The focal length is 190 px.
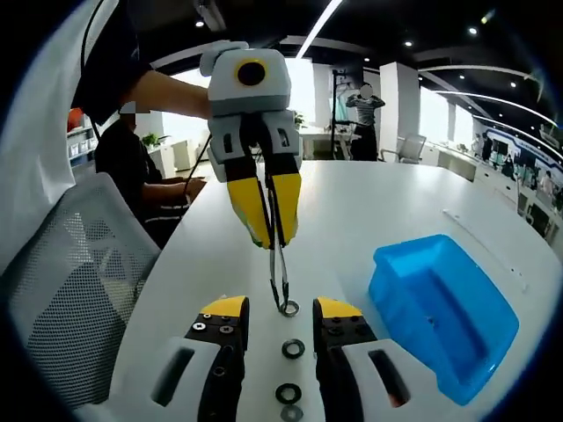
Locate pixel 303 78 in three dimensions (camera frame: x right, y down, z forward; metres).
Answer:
(0.478, -3.138, 3.423)

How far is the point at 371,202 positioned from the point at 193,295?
1.188 feet

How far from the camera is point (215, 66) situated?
11.2cm

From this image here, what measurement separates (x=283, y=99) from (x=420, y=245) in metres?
0.209

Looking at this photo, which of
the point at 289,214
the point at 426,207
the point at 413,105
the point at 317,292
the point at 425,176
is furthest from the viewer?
the point at 413,105

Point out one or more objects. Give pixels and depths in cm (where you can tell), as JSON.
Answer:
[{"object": "tweezers", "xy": [277, 265]}, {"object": "washer", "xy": [288, 308], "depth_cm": 16.5}]

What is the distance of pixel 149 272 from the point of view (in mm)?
215

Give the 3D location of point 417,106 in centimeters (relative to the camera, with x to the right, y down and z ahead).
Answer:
(306.9, -246.5, 284.7)

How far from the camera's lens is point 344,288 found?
182 millimetres

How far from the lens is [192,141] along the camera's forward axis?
12.082 feet

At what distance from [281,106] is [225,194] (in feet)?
0.977

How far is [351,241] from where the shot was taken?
25.4cm

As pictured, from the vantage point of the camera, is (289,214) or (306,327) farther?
(306,327)

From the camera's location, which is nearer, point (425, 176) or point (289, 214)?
point (289, 214)

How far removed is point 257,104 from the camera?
14.8 centimetres

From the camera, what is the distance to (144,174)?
0.659 metres

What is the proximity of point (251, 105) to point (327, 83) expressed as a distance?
4.585m

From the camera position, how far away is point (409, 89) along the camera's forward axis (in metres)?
2.646
